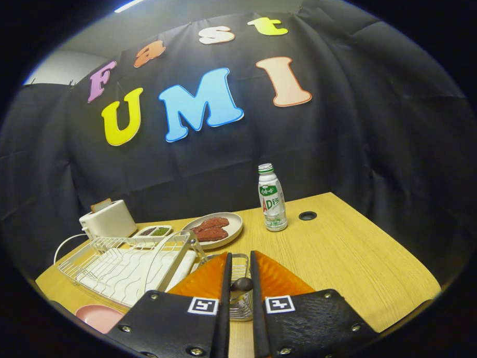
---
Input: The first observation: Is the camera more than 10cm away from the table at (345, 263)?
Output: yes
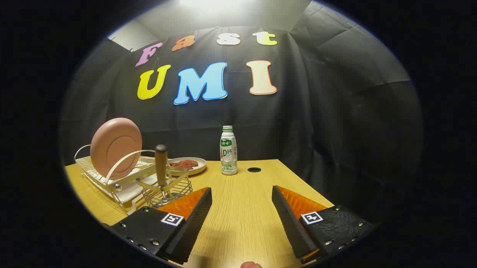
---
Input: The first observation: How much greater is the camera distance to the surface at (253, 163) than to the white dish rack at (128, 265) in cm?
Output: around 29.6cm
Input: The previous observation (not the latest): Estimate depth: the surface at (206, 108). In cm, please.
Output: around 61.0cm
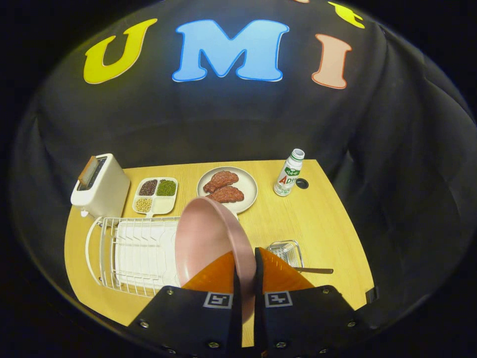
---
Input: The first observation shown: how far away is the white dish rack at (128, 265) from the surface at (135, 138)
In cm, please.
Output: around 61.1cm
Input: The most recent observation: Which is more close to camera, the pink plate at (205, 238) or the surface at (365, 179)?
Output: the pink plate at (205, 238)
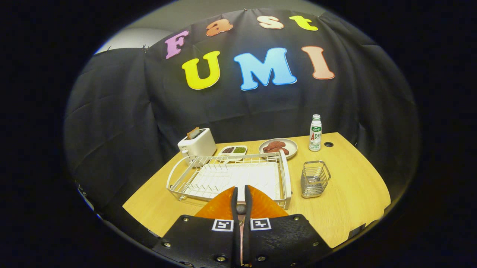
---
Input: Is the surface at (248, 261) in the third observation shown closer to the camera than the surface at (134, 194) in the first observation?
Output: yes
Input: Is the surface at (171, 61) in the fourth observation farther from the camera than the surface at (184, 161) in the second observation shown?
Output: yes
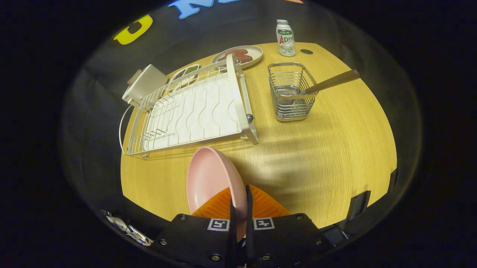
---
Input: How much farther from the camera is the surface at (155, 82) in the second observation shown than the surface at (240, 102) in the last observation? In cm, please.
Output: 51.5cm
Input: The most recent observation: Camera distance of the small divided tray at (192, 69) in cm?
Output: around 42.0cm
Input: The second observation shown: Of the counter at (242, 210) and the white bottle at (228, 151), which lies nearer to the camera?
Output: the counter
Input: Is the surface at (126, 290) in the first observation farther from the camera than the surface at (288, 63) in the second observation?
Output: no
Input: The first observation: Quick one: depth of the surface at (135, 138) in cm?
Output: around 66.1cm
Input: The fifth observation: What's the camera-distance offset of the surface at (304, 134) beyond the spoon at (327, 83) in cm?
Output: around 10.6cm
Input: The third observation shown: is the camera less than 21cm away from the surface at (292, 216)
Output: no
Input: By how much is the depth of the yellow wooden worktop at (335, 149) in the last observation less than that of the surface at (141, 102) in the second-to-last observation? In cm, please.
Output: 52.1cm
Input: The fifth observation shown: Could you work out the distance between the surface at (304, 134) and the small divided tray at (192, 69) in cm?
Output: around 52.2cm
